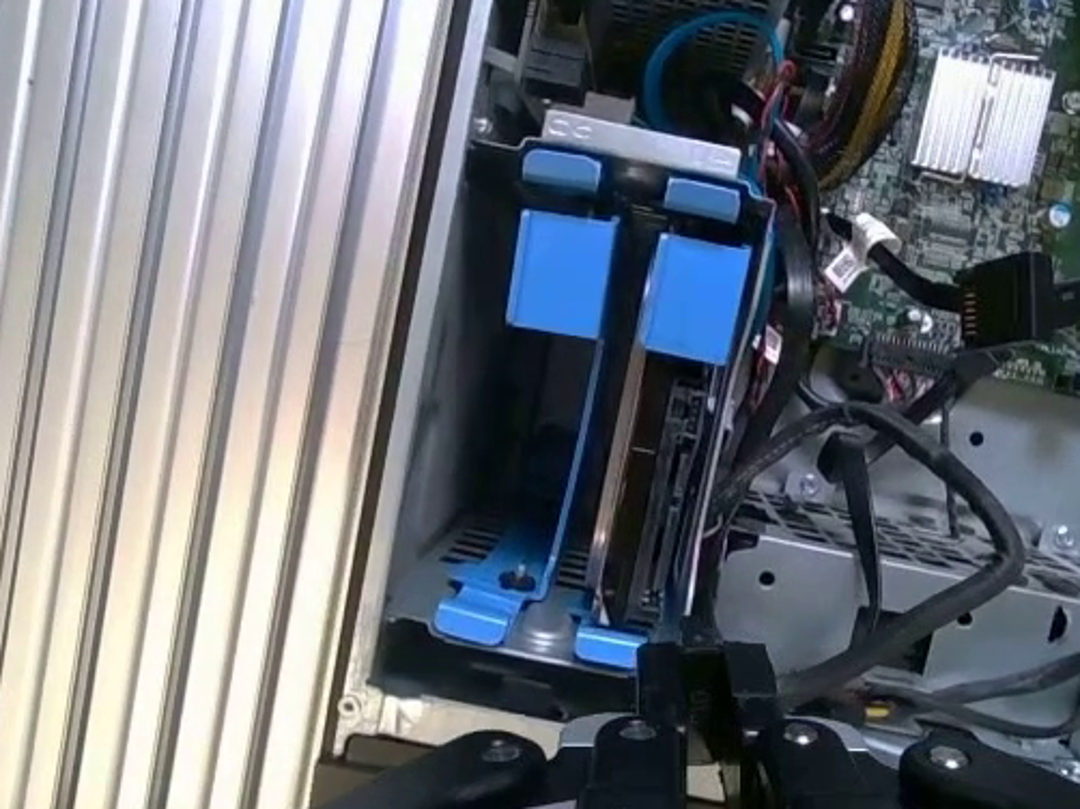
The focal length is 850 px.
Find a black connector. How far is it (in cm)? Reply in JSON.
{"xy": [1007, 291], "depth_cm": 13.0}
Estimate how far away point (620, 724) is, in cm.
11.8
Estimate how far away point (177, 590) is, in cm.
35.3
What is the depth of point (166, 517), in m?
0.350
